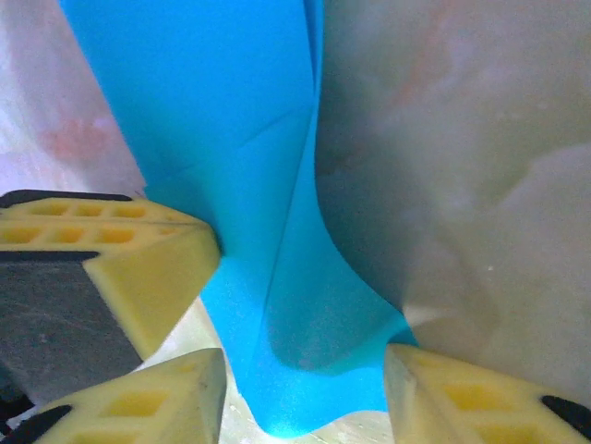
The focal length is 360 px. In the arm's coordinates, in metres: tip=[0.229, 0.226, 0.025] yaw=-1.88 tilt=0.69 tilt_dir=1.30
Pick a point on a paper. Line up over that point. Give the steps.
Paper: pixel (277, 277)
Where the gripper would land: (331, 336)
Offset right in the image: about -0.019 m
Offset up in the image: about 0.012 m
Image right, in the arm's axes = (cos(yaw), sin(yaw)) = (cos(-1.88), sin(-1.88)) = (-0.304, -0.953)
Image up, in the arm's axes = (-sin(yaw), cos(yaw)) = (0.953, -0.304)
Move = offset right * image right + offset up * image up = -0.019 * (-0.304, -0.953) + 0.012 * (0.953, -0.304) = (0.017, 0.014) m
Goal = tip + move = (0.229, 0.226) + (0.017, 0.014) = (0.246, 0.240) m
Length of the move = sqrt(0.017^2 + 0.014^2) = 0.022 m
Lined up before the move (within 0.02 m)? 0.022 >= 0.02, so no
